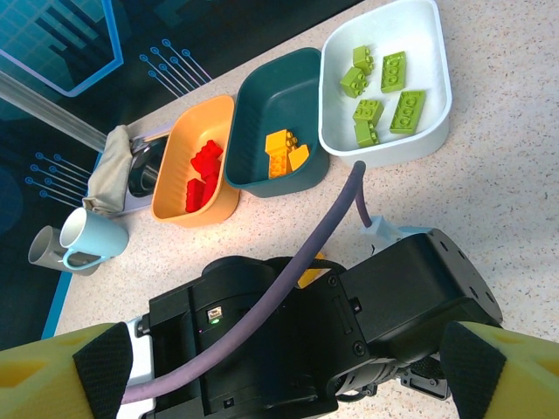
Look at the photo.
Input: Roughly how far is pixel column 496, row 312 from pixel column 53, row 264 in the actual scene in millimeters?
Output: 756mm
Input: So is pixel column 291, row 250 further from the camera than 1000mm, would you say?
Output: no
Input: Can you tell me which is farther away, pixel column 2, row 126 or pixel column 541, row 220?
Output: pixel column 2, row 126
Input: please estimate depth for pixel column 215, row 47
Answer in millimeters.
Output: 727mm
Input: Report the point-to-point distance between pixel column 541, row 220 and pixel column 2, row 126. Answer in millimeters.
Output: 1058mm
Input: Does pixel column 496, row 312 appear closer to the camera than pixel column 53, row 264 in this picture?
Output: yes
